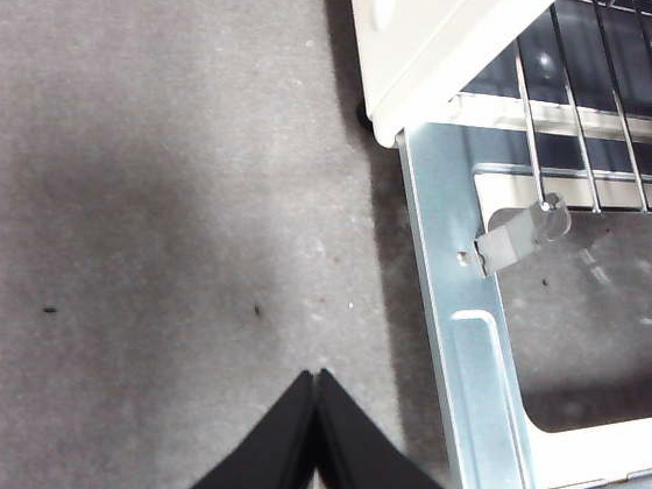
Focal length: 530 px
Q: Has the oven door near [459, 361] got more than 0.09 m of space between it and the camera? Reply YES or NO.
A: YES
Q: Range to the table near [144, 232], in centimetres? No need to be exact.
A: Estimated at 21 cm.
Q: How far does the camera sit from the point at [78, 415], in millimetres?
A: I'd estimate 179 mm.
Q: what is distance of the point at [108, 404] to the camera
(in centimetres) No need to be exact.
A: Its depth is about 18 cm.
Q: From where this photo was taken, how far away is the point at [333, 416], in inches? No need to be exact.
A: Roughly 4 in from the viewpoint.
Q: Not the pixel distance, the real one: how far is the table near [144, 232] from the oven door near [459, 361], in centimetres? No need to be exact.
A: About 13 cm, straight-line.
